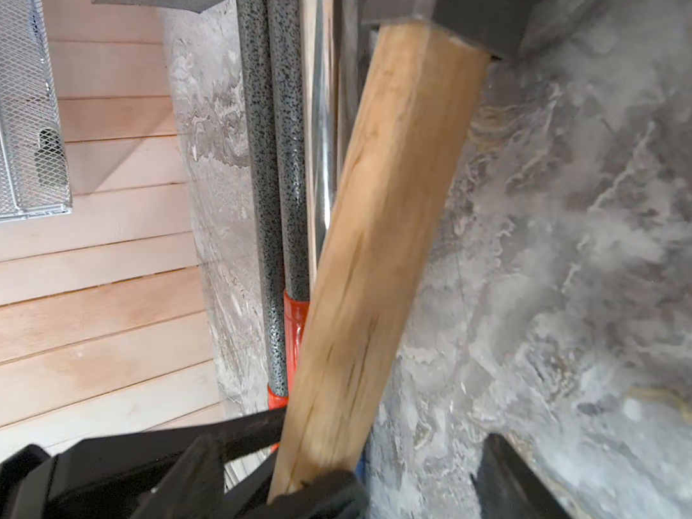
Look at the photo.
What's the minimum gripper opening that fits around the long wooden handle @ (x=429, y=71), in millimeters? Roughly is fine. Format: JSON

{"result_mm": 24}

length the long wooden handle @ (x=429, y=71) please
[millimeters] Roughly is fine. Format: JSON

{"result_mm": 105}

